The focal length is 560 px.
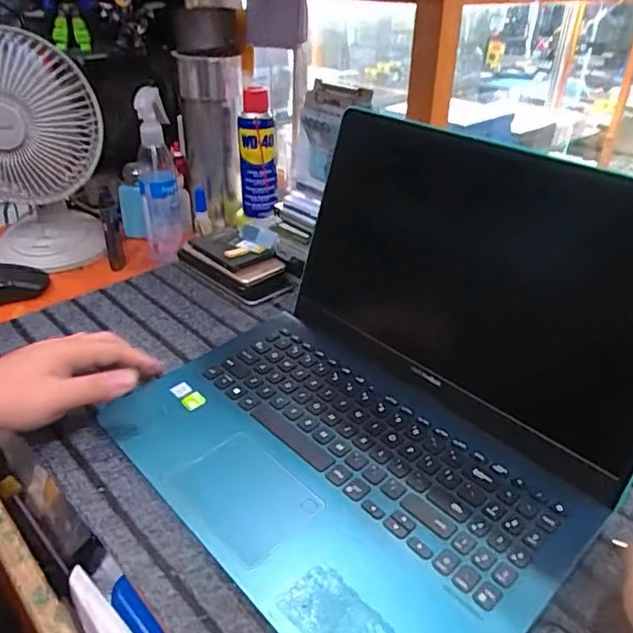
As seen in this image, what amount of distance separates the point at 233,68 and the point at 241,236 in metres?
0.23

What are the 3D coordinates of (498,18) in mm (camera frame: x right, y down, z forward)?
(798, -1310, 2477)

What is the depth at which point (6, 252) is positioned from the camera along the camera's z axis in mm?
782

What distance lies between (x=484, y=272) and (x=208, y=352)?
344 mm

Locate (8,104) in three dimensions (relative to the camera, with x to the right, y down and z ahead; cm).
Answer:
(-37.5, -25.7, 68.1)

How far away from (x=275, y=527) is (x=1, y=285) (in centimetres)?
50.3

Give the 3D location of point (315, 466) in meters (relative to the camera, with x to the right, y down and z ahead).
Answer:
(-0.001, 0.119, 0.448)

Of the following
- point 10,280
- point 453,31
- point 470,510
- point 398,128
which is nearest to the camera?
point 470,510

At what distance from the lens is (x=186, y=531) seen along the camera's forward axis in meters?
0.41

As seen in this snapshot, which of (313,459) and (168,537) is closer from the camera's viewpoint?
(168,537)

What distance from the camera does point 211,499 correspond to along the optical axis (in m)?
0.43

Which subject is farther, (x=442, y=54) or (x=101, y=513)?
(x=442, y=54)

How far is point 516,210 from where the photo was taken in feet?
1.98

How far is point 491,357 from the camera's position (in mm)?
746

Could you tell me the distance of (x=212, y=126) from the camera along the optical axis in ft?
2.67

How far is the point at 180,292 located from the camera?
2.357 feet

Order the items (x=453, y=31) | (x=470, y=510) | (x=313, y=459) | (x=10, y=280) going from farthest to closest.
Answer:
(x=10, y=280) > (x=453, y=31) > (x=313, y=459) > (x=470, y=510)

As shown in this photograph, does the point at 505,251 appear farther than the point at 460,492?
Yes

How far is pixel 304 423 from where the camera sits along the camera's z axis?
48.7 cm

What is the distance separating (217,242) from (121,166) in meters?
0.25

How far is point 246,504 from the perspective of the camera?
0.42 metres

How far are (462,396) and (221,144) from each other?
52.5cm

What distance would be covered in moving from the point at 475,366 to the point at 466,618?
445 millimetres
